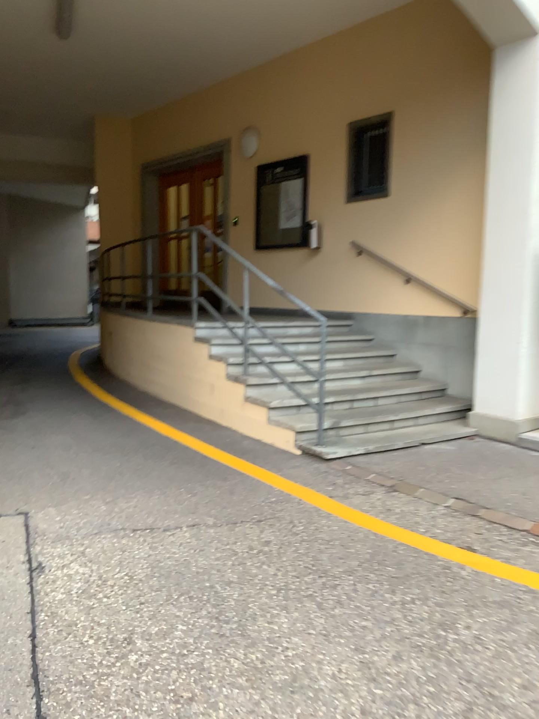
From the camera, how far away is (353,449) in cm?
451

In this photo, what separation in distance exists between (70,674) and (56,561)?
773mm

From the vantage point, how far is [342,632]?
2.34 metres

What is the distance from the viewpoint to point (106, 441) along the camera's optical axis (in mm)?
4590

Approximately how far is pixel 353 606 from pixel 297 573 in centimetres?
35

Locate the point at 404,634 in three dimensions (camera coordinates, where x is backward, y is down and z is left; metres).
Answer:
(-2.33, 1.11, -0.53)

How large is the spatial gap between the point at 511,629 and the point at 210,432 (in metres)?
2.94

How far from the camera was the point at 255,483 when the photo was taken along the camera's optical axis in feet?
12.8

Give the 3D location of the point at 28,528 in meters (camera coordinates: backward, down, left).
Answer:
(-3.05, 0.90, 1.23)

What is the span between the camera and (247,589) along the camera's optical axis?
2.61 metres

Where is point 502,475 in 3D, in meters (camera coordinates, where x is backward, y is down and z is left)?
(-4.14, 0.86, -1.63)

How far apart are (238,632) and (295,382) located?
2.66m

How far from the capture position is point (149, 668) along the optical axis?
209 centimetres

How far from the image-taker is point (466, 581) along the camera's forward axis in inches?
108

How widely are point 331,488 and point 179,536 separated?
1.17m

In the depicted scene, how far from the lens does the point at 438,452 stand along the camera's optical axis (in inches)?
181

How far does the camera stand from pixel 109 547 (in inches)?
115
